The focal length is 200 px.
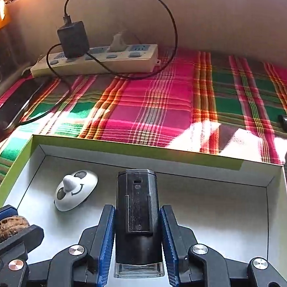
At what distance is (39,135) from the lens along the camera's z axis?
18.7 cm

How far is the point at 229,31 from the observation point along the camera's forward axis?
331mm

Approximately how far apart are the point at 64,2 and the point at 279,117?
0.470m

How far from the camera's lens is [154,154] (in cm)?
16.7

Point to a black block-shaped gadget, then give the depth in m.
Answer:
(135, 216), 0.104 m

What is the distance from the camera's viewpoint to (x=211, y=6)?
30.5 cm

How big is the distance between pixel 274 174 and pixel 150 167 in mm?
112

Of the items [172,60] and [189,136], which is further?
[172,60]

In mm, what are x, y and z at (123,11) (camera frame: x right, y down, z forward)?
(-38, -275, 352)

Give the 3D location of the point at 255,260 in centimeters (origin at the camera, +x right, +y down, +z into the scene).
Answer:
(4.7, 4.7, 6.3)

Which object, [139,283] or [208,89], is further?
[208,89]

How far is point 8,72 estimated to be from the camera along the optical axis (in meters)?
0.428

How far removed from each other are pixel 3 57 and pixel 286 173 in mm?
615

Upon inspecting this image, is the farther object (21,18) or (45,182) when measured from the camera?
(21,18)

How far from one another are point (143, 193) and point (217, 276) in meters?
0.066

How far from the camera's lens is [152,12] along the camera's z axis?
343 millimetres

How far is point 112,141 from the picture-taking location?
0.168m

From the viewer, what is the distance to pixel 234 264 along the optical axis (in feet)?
0.223
